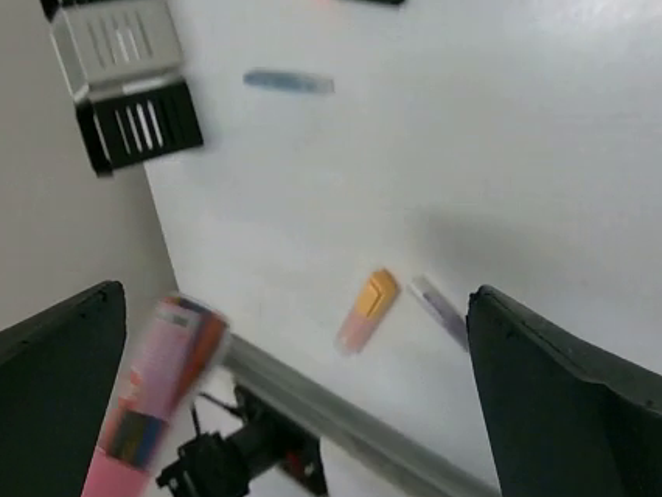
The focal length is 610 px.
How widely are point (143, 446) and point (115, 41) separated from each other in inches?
17.02

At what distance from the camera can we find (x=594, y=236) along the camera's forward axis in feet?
1.07

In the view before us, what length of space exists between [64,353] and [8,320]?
83.7 cm

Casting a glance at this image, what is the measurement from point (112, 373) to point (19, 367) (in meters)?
0.05

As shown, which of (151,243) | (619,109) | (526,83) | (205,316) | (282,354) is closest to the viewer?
(619,109)

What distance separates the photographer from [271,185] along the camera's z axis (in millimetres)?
588

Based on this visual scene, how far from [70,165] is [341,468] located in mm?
554

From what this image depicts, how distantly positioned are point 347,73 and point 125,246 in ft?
1.96

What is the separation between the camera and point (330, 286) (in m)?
0.57

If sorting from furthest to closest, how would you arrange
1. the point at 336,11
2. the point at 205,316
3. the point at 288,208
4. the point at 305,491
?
1. the point at 305,491
2. the point at 288,208
3. the point at 336,11
4. the point at 205,316

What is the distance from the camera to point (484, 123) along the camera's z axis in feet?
1.17

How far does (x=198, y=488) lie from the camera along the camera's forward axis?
67.6cm

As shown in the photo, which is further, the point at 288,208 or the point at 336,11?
the point at 288,208

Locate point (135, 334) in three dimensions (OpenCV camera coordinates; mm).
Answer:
(-307, 135, 959)

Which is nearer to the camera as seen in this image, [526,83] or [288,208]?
[526,83]

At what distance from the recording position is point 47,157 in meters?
0.84

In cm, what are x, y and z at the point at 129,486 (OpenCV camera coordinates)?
(-10.8, 12.8, 33.0)

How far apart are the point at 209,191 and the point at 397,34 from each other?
386 mm

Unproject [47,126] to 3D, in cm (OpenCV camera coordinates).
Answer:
(-39.5, -17.0, 82.9)

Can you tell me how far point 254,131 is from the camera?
1.894ft

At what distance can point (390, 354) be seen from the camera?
0.53 metres

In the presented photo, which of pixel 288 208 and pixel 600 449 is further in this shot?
pixel 288 208

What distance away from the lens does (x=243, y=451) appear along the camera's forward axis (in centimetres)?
73.3
